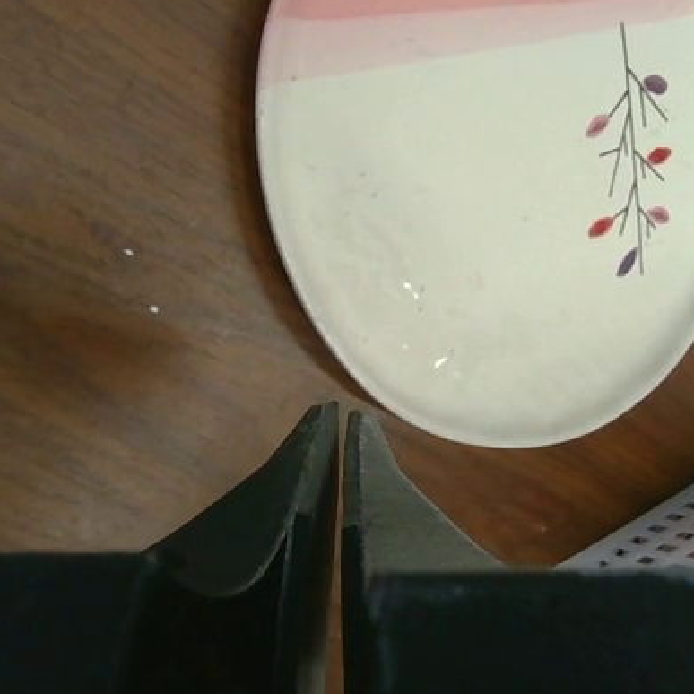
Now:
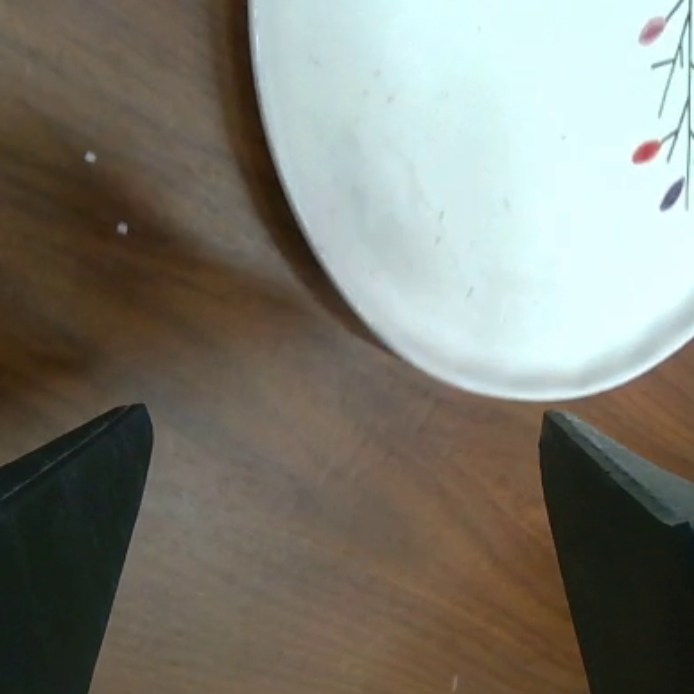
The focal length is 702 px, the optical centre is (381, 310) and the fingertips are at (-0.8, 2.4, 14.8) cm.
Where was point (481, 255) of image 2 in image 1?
[459, 322]
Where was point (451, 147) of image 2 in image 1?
[428, 232]
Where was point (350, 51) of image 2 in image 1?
[340, 157]
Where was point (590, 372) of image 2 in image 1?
[562, 421]
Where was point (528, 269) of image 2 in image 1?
[501, 333]
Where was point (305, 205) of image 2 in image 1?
[305, 284]
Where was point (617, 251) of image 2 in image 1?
[580, 314]
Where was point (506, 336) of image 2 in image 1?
[485, 391]
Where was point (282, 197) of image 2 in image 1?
[285, 277]
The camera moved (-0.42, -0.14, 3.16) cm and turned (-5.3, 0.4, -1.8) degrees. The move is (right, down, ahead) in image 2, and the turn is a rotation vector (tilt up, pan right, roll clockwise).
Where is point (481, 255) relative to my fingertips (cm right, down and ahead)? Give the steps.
In image 1: (459, 322)
Lens distortion: small
With the camera's turn undone = (459, 322) rotated by (5.3, -0.4, 1.8) degrees = (455, 259)
Shift in x = 455 − 481 = -26 px
Pixels from centre = 455 − 381 = 74 px
Depth = (focal length × move right − pixels from centre × move ahead) / shift = (702 × (-0.42) − 74 × 3.16) / (-26) = (-294.84 − 233.84) / (-26) = -528.68 / (-26) = 20.3 cm
Right of the camera = (x − centre x) × depth / focal length = (481 − 381) × 20.3 / 702 = 2.9 cm
Down from the camera = (y − centre y) × depth / focal length = (255 − 310) × 20.3 / 702 = -1.6 cm
From the fingertips = (right, down, depth) − fingertips = (2.9, -1.6, 20.3) − (-0.8, 2.4, 14.8) = (3.7, -4.0, 5.5) cm
Is that point where the fingertips would close? no
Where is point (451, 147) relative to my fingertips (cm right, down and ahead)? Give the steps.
In image 1: (428, 232)
Lens distortion: small
With the camera's turn undone = (428, 232) rotated by (5.3, -0.4, 1.8) degrees = (427, 167)
Shift in x = 427 − 451 = -24 px
Pixels from centre = 427 − 381 = 46 px
Depth = (focal length × move right − pixels from centre × move ahead) / shift = (702 × (-0.42) − 46 × 3.16) / (-24) = (-294.84 − 145.36) / (-24) = -440.2 / (-24) = 18.3 cm
Right of the camera = (x − centre x) × depth / focal length = (451 − 381) × 18.3 / 702 = 1.8 cm
Down from the camera = (y − centre y) × depth / focal length = (147 − 310) × 18.3 / 702 = -4.2 cm
From the fingertips = (right, down, depth) − fingertips = (1.8, -4.2, 18.3) − (-0.8, 2.4, 14.8) = (2.6, -6.6, 3.5) cm
Is that point where the fingertips would close? no
